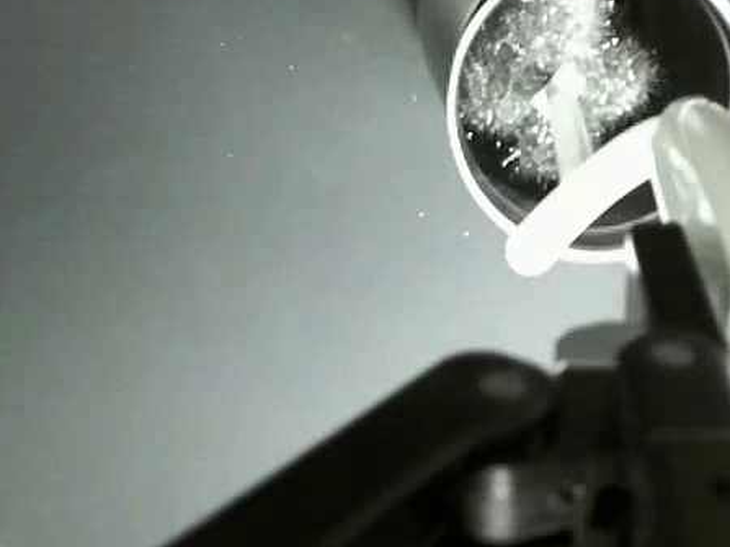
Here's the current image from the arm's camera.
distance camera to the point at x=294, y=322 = 0.579m
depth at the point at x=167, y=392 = 0.593m
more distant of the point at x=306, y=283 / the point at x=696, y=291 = the point at x=306, y=283
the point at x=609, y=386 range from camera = 0.130m
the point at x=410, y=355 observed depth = 0.584m
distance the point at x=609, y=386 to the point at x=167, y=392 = 0.481m
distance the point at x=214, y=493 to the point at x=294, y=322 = 0.099m
